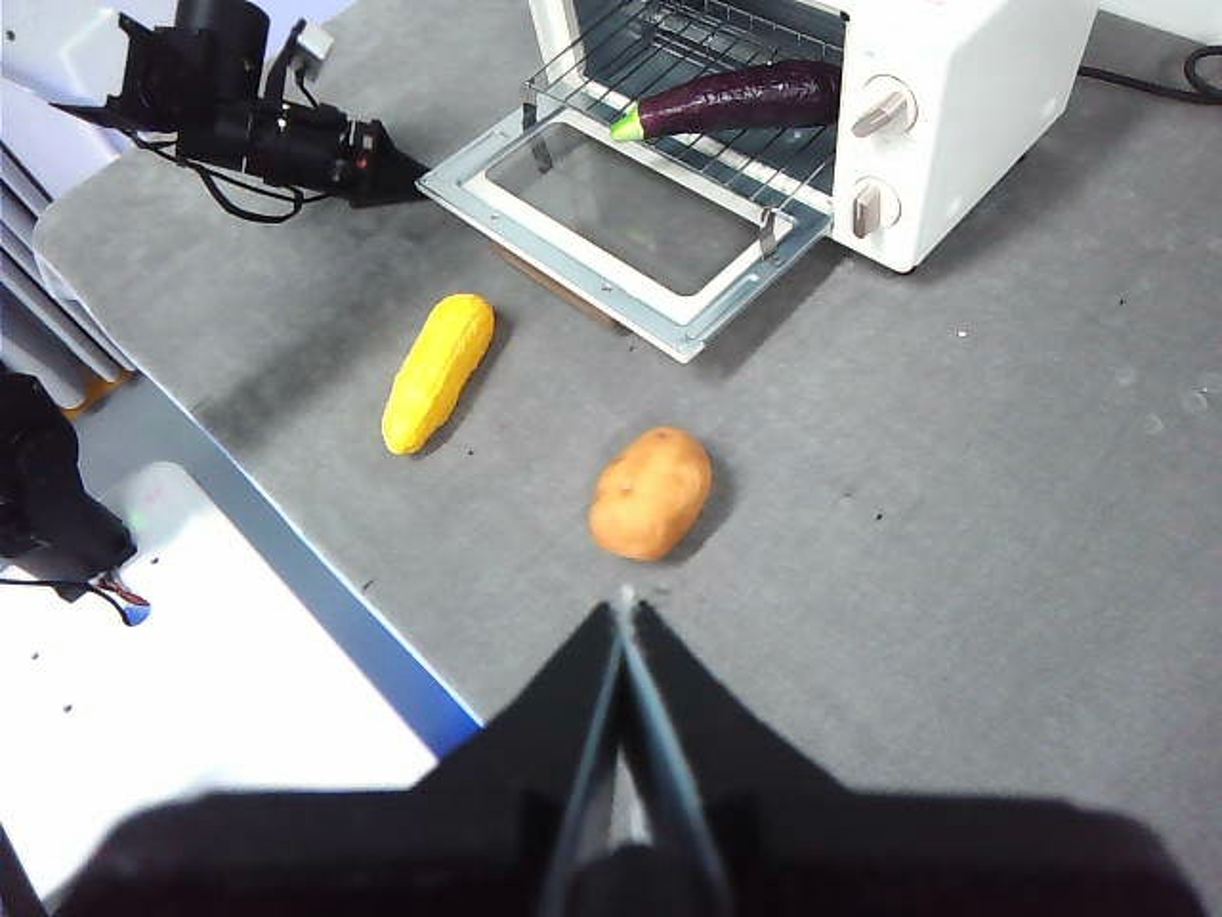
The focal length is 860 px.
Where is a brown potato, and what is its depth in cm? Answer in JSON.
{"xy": [650, 493], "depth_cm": 50.3}
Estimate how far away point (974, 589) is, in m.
0.50
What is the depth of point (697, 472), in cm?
51.6
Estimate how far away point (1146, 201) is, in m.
0.63
